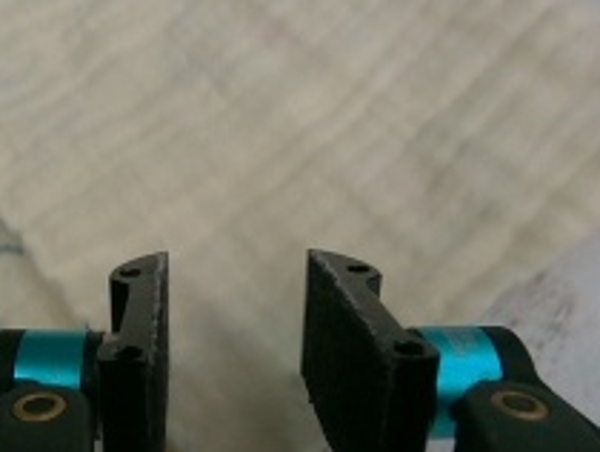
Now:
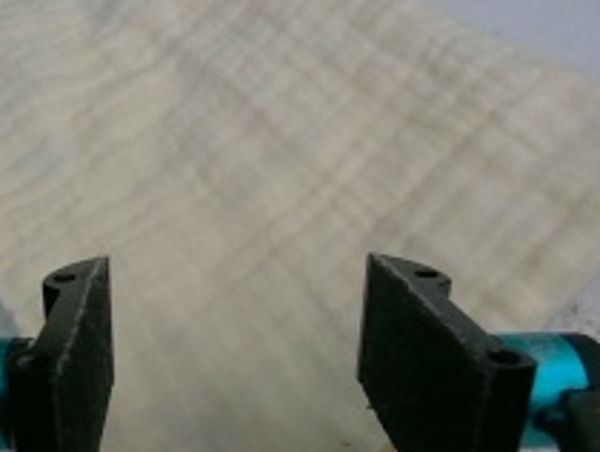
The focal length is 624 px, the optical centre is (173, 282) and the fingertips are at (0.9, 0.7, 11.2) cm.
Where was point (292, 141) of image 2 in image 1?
[318, 51]
